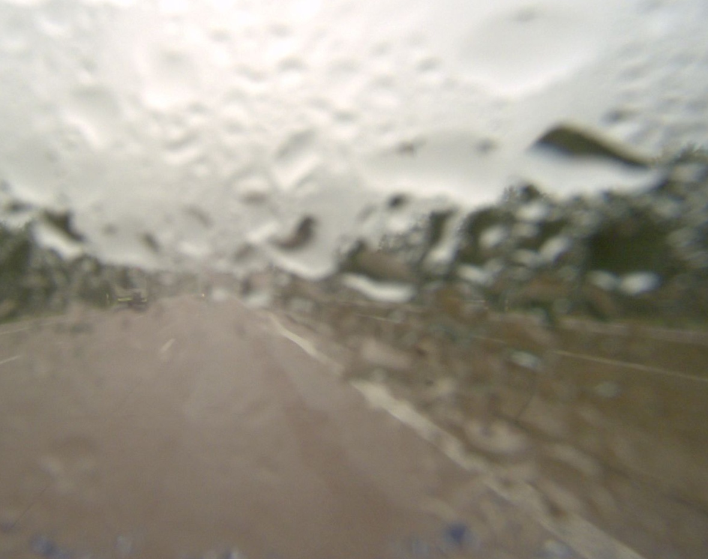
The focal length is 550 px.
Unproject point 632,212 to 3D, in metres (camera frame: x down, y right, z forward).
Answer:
(-6.88, 27.46, 66.76)

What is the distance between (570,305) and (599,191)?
1492 inches

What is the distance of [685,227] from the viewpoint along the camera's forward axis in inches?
2311

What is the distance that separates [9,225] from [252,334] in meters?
63.4

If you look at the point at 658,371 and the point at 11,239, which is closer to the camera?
the point at 658,371

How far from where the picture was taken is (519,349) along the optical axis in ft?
36.3

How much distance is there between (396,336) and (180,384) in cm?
413

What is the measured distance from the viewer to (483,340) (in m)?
12.1

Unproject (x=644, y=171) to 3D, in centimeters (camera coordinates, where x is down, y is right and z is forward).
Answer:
(-1245, 3202, 7509)

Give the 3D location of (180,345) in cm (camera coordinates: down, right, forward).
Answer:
(191, -506, 1492)

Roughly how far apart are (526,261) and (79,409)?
85.7 metres

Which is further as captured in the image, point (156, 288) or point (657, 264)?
point (657, 264)

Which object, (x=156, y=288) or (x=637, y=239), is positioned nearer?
(x=156, y=288)

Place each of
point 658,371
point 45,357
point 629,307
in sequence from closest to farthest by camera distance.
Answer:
point 658,371 < point 45,357 < point 629,307

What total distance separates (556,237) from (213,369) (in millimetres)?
76559

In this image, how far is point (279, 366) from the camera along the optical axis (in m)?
11.0

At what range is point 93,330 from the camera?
21.0 m

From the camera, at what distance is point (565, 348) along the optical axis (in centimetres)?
980

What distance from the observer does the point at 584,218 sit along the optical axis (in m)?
80.5

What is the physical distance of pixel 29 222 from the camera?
6957cm

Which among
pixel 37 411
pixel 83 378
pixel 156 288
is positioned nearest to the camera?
pixel 37 411

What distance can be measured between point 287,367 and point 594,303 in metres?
42.8

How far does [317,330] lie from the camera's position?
18.3 m
